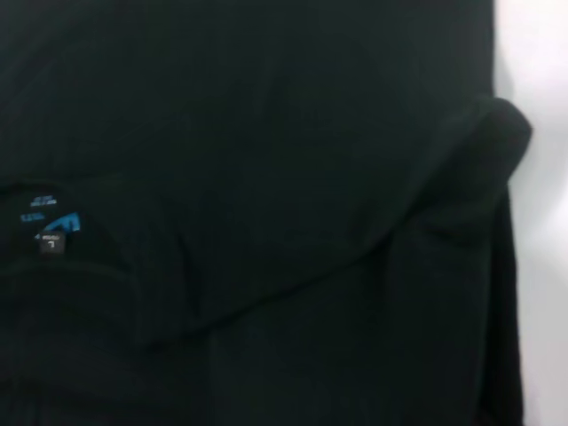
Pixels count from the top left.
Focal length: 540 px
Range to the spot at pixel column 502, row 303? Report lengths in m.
about 0.217 m
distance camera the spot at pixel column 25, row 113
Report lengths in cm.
about 39.1 cm
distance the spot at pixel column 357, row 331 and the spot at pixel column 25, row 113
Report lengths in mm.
about 297 mm
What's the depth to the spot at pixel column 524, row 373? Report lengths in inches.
about 8.1 in
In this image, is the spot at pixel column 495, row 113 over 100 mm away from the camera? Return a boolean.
true
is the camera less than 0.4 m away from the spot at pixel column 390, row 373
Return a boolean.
true
